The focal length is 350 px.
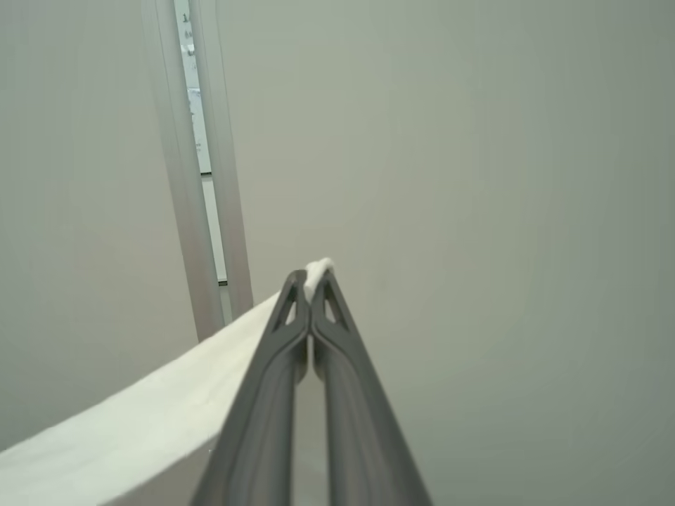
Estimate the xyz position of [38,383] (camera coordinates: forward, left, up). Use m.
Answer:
(0.435, 0.419, -0.185)

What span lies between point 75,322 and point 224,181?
11.06 inches

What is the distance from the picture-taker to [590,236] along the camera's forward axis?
510 millimetres

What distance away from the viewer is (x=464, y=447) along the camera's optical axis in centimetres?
55.8

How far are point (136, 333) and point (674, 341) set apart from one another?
79.9cm

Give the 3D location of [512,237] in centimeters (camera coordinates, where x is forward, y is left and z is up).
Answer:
(49.6, -23.4, 2.1)

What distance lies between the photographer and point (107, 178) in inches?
16.19

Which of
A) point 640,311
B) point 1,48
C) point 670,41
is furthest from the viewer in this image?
point 640,311

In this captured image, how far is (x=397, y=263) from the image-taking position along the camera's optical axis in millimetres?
484

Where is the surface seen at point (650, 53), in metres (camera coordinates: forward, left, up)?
(0.468, -0.405, 0.259)

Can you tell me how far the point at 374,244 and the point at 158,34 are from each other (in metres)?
0.376

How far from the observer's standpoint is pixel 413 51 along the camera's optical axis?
1.416 ft

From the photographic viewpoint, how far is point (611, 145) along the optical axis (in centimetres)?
48.6

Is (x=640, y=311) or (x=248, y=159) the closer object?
(x=248, y=159)

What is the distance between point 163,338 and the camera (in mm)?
456

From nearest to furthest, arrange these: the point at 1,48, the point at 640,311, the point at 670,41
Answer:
1. the point at 1,48
2. the point at 670,41
3. the point at 640,311

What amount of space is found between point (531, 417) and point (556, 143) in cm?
40.6

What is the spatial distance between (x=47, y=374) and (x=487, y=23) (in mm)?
740

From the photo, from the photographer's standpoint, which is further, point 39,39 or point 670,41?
point 670,41

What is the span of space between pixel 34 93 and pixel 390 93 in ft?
1.461

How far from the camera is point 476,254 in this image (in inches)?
19.48

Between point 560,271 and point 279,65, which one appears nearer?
point 279,65

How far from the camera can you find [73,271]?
422 millimetres
